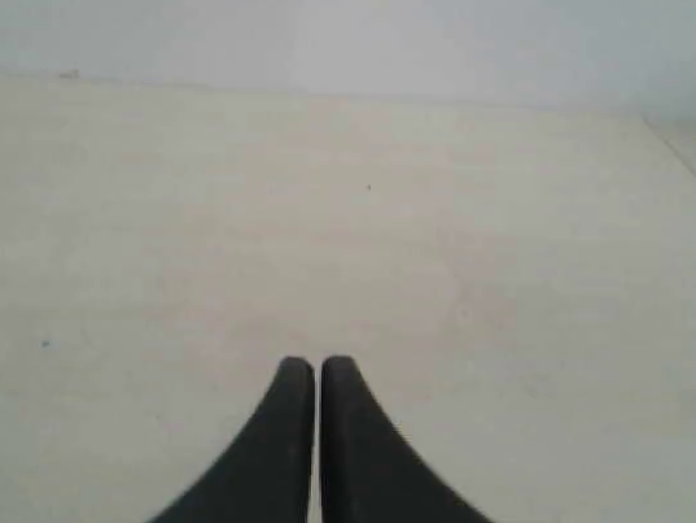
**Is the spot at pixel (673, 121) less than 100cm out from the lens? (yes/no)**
yes

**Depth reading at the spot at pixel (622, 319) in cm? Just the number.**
41.8

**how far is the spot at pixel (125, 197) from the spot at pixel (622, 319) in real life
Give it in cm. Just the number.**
35.4

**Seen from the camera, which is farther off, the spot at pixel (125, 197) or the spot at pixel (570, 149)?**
spot at pixel (570, 149)

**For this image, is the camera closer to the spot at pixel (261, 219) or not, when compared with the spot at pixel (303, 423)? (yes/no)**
no

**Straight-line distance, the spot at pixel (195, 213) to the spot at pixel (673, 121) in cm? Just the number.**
51.6

